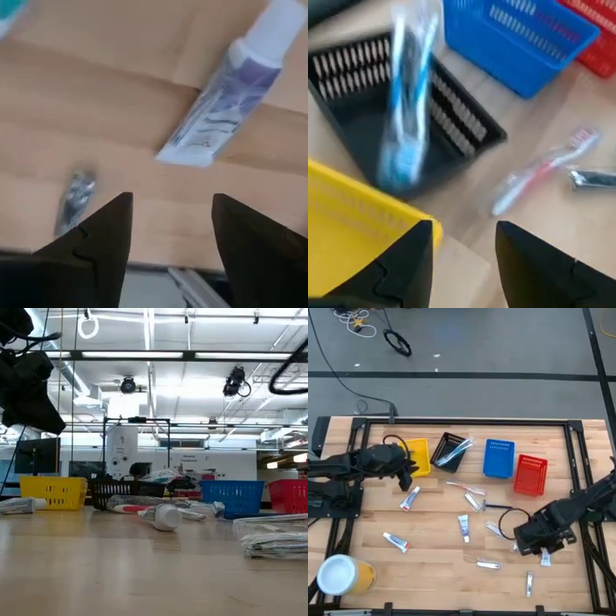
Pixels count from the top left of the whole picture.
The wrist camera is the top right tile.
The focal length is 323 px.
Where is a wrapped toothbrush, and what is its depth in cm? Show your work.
Pixel: (409, 90)
Edges: (390, 93), (429, 97)
Size in the image = √((429 - 390)² + (97 - 93)²) = 39 px
Real size ≈ 3.4 cm
Distance = focal length · real size / size in the image = 323 · 3.4 / 39 = 28.2 cm
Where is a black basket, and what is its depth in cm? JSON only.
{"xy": [357, 133], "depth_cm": 29.1}
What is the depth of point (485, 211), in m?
0.275
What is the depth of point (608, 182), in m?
0.309
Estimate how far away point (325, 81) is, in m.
0.286
